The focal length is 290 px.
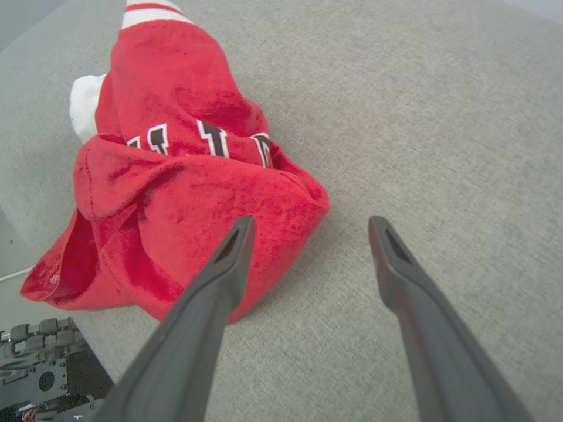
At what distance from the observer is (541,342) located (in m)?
0.14

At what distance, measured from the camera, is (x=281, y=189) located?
0.13 meters

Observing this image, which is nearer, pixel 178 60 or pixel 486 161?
pixel 178 60

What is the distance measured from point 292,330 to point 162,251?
88 millimetres

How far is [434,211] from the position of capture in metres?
0.18

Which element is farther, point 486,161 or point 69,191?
point 69,191

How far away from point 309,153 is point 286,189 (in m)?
0.09

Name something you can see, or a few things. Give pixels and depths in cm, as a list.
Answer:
- worktop [462, 147]: 19.4 cm
- shirt [180, 206]: 14.4 cm

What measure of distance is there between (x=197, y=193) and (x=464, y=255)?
0.16m

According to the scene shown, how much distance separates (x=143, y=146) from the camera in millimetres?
153

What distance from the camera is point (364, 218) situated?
0.615ft

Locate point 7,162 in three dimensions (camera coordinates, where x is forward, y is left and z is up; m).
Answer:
(0.300, 0.274, 0.048)

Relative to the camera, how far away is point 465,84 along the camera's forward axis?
8.56 inches

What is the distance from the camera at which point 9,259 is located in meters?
0.77

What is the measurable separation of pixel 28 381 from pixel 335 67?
58.9 centimetres

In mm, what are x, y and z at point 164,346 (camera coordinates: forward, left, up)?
(65, 25, -30)

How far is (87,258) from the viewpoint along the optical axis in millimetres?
212

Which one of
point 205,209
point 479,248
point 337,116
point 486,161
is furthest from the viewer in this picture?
point 337,116
